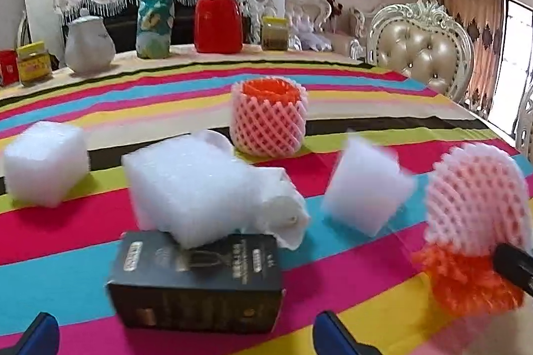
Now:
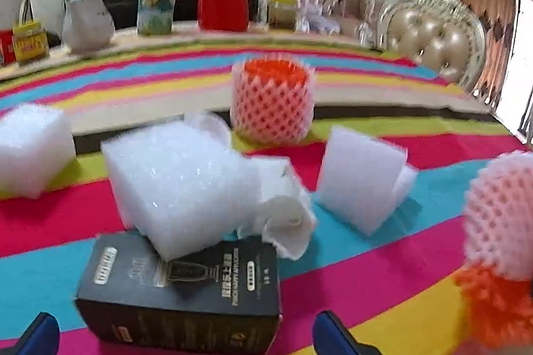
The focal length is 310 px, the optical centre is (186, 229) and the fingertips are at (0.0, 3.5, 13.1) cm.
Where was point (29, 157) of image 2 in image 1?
[47, 170]
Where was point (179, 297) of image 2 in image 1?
[198, 278]
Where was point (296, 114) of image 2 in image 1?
[290, 128]
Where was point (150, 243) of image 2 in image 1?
[170, 236]
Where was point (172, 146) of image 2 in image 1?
[187, 155]
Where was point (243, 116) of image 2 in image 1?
[242, 133]
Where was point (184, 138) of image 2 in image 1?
[196, 149]
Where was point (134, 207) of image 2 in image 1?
[155, 208]
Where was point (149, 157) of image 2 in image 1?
[167, 165]
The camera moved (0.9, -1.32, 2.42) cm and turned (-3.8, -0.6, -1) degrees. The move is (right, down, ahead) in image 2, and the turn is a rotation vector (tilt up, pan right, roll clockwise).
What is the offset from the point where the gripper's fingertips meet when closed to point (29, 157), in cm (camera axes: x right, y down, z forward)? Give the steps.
Match in image 1: (47, 170)
Lens distortion: too large to triangulate
Depth by eye: about 20.5 cm
Right of the camera: about -11.7 cm
Down from the camera: about -5.4 cm
Offset = (right, down, depth) - fingertips = (-11.7, -5.4, 20.5) - (0.0, 3.5, 13.1) = (-11.7, -8.9, 7.4) cm
Would the fingertips close on that exact spot? no
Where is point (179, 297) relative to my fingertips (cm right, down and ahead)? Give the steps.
Match in image 1: (198, 278)
Lens distortion: small
Corrected for the turn = (198, 278) rotated by (3.8, 0.6, 1) degrees = (200, 257)
Shift in y = 257 - 297 = -40 px
Pixels from centre = 257 - 229 = 28 px
Depth = (focal length * move down - pixels from centre * move ahead) / shift = (310 * (-1.32) - 28 * 2.42) / (-40) = (-409.2 - 67.76) / (-40) = -476.96 / (-40) = 11.9 cm
Right of the camera = (x - centre x) * depth / focal length = (179 - 186) * 11.9 / 310 = -0.3 cm
Down from the camera = (y - centre y) * depth / focal length = (297 - 229) * 11.9 / 310 = 2.6 cm
Offset = (right, down, depth) - fingertips = (-0.3, 2.6, 11.9) - (0.0, 3.5, 13.1) = (-0.3, -0.9, -1.2) cm
Would the fingertips close on that exact spot? maybe
